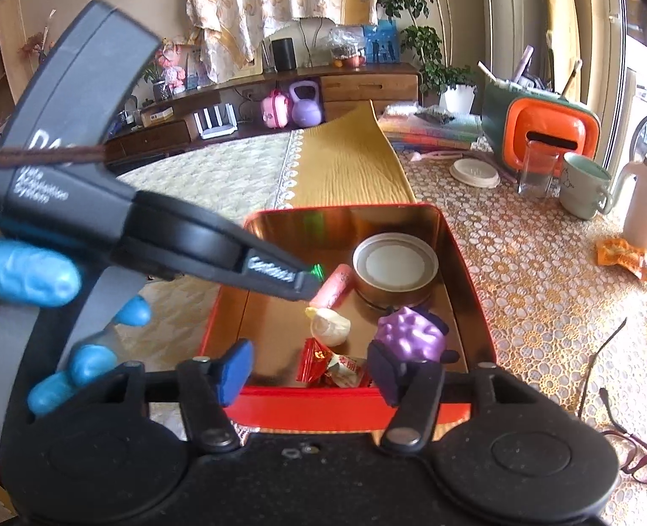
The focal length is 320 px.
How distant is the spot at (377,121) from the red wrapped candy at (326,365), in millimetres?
459 millimetres.
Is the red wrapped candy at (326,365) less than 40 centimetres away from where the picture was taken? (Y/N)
Y.
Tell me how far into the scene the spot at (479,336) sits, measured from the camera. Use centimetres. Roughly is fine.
19 centimetres.
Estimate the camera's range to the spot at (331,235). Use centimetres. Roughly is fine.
31 centimetres.
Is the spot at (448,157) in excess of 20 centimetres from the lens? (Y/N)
Y.
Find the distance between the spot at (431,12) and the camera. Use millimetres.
1188 millimetres.
